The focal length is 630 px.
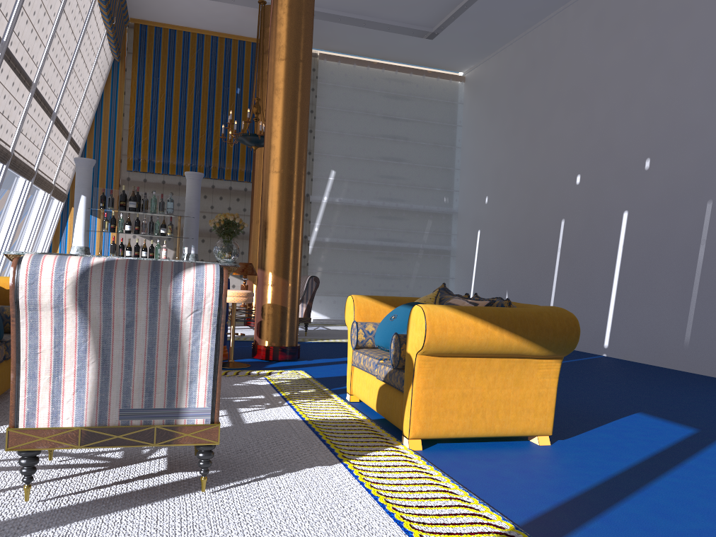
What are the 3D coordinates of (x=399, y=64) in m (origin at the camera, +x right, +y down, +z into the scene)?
(0.94, -4.62, 14.27)

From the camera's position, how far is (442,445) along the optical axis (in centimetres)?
369

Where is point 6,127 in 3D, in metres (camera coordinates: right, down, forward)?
(-4.12, -1.65, 7.46)

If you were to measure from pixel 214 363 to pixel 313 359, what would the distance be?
15.7ft

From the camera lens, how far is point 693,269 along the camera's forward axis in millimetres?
7800

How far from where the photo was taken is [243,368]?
6.40m

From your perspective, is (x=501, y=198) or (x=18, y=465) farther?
(x=501, y=198)

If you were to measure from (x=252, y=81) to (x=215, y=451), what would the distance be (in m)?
11.0

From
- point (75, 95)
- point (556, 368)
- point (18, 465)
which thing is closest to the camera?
point (18, 465)

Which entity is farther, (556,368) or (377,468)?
(556,368)

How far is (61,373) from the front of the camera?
2.44 m

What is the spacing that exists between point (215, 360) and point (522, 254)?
386 inches

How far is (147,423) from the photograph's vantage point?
2.55 metres

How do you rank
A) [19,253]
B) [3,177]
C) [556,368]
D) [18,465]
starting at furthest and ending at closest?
1. [3,177]
2. [19,253]
3. [556,368]
4. [18,465]

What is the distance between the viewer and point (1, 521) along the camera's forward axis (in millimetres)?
2304

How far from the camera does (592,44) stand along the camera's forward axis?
10.0 meters

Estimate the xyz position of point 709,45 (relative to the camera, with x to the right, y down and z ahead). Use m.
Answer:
(4.38, -2.78, 7.77)

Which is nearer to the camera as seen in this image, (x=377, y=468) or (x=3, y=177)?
(x=377, y=468)

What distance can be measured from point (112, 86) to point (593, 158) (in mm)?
9071

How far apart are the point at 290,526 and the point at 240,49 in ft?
39.9

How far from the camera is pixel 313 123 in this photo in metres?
13.6

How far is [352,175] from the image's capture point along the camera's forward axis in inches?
539

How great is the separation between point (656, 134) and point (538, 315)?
243 inches
